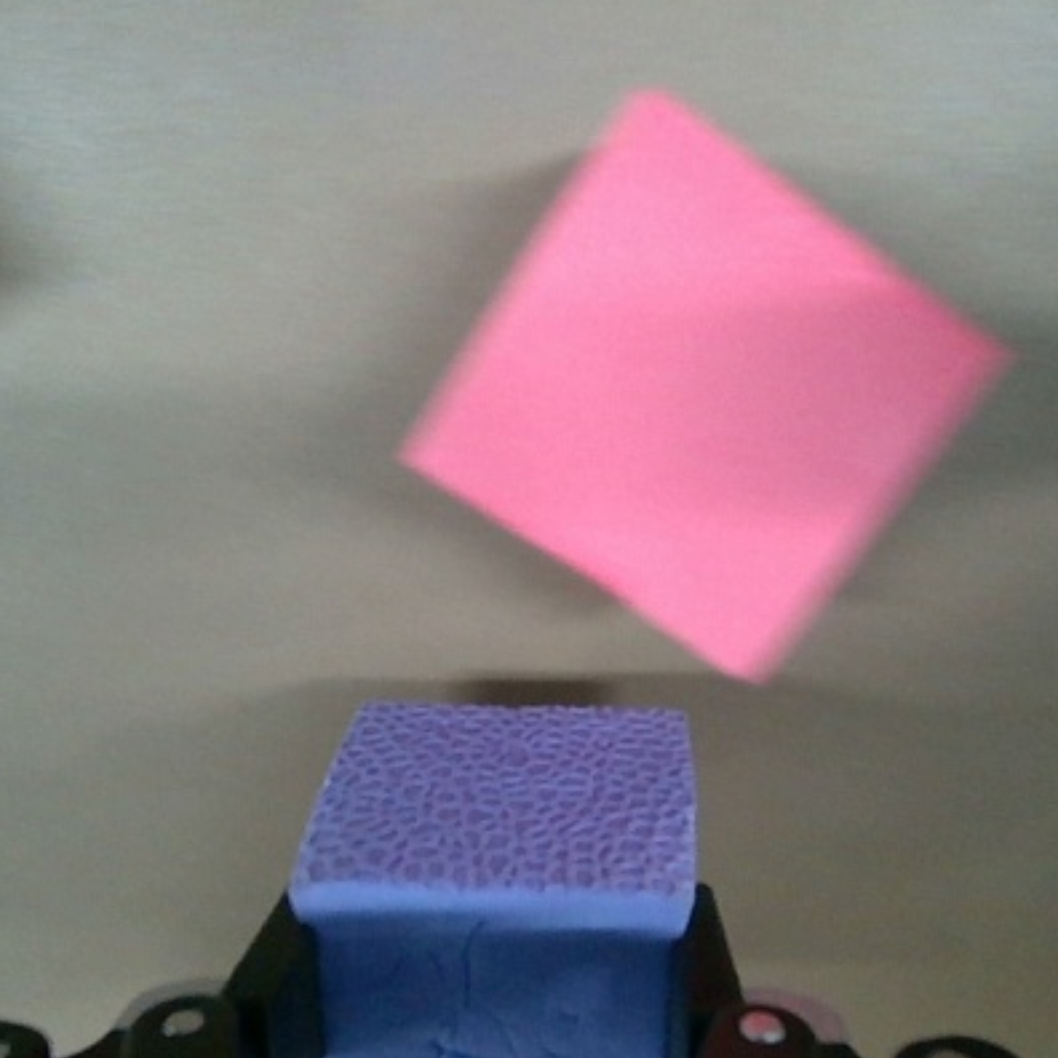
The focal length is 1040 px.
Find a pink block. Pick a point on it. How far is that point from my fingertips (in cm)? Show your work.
Where the fingertips would meet: pixel (499, 967), depth ≈ 16.4 cm
Pink block: pixel (701, 391), depth ≈ 14.3 cm
Ahead = object depth - fingertip depth = 14.3 - 16.4 = -2.1 cm
Right of the fingertips ≈ 2.9 cm
Down from the fingertips ≈ -8.8 cm
Straight-line distance = √(ahead² + right² + down²) = √((-2.1)² + 2.9² + (-8.8)²) = 9.5 cm
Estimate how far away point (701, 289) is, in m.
0.139
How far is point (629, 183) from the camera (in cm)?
13.6
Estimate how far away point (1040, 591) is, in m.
0.214
